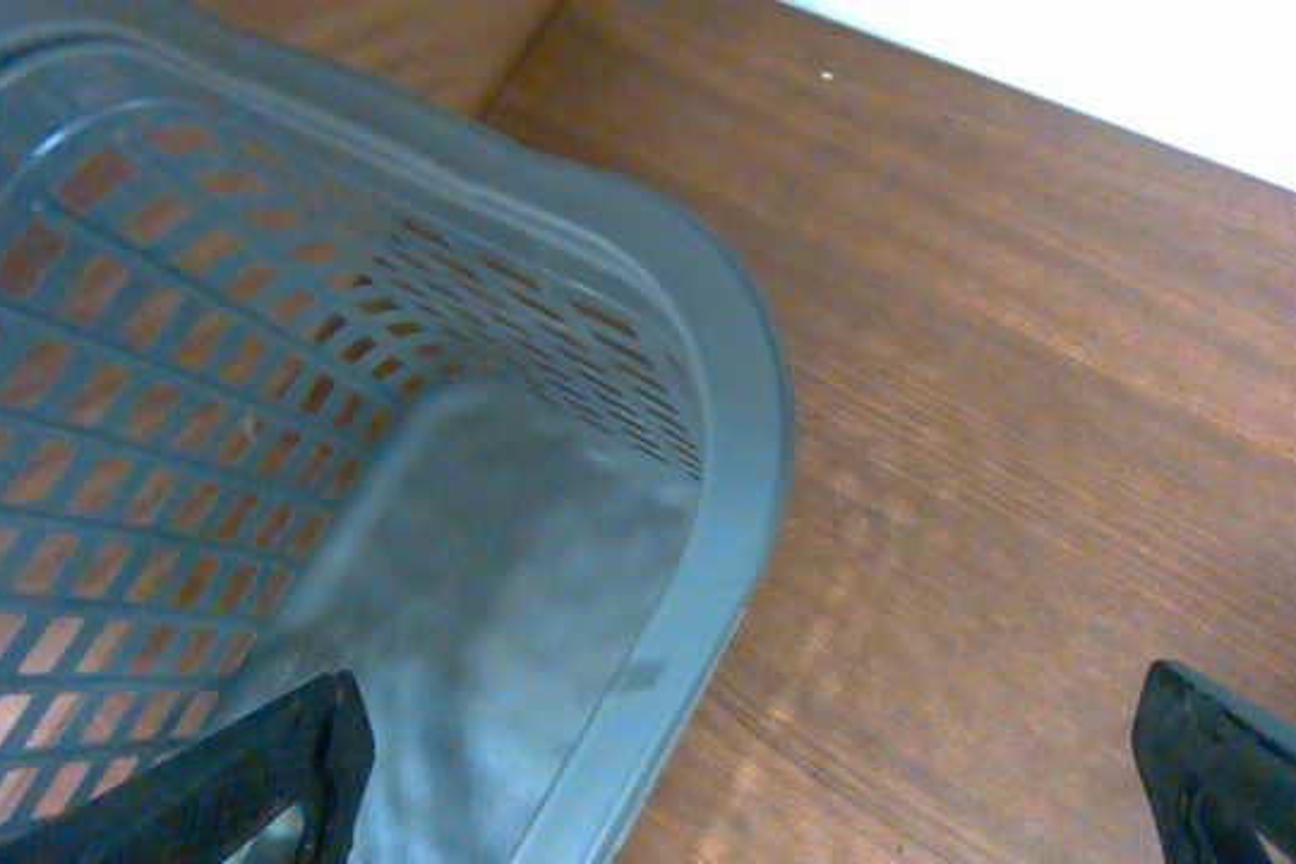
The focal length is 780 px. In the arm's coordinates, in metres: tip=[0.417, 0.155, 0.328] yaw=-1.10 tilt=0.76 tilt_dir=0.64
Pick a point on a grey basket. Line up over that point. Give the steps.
Grey basket: at (289, 253)
Going straight down, the gripper lands at: (854, 675)
Error right in the picture ≈ -0.229 m
Error up in the picture ≈ 0.170 m
Picture right, in the arm's axes = (cos(yaw), sin(yaw)) = (cos(-1.10), sin(-1.10)) = (0.454, -0.891)
Picture up, in the arm's axes = (-sin(yaw), cos(yaw)) = (0.891, 0.454)
Move = error right * picture right + error up * picture up = -0.229 * (0.454, -0.891) + 0.170 * (0.891, 0.454) = (0.048, 0.281) m
New position = tip + move = (0.417, 0.155) + (0.048, 0.281) = (0.465, 0.436) m
Distance to move = sqrt(0.048^2 + 0.281^2) = 0.285 m
Already lined up (within 0.02 m)? 0.285 >= 0.02, so no
